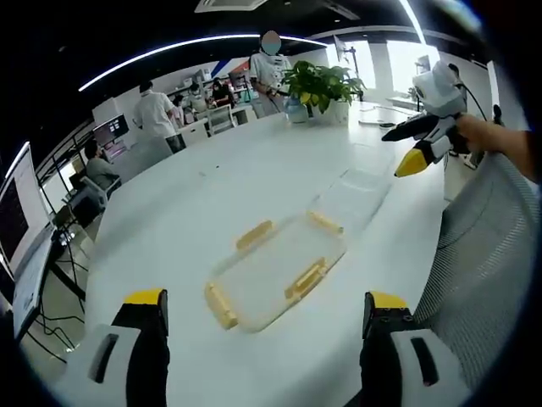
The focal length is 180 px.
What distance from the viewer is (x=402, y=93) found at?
233.6 cm

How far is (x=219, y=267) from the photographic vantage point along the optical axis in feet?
0.79

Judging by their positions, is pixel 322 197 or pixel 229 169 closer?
pixel 322 197

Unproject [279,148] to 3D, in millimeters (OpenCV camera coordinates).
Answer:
(33, -201, 575)

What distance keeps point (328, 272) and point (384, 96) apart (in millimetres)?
4290

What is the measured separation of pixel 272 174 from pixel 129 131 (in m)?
3.26

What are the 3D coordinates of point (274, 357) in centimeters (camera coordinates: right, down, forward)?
(0.6, 14.8, 13.4)

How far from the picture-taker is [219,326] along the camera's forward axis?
17.0 centimetres

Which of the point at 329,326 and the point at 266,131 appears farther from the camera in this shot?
the point at 266,131

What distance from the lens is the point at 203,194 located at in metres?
0.43

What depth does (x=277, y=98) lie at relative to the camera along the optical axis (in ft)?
4.10

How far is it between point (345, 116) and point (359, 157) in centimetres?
38.4

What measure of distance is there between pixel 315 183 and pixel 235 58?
18.697 feet

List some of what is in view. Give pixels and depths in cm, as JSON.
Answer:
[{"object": "lid", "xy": [275, 275], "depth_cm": 21.5}, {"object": "white table", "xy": [212, 195], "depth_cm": 41.0}, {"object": "potted plant", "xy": [320, 85], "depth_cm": 61.0}]

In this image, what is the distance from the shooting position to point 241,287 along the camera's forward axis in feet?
0.69

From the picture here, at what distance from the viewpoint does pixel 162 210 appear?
0.41 m

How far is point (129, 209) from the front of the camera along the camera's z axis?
0.48 metres

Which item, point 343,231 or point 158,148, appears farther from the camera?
point 158,148
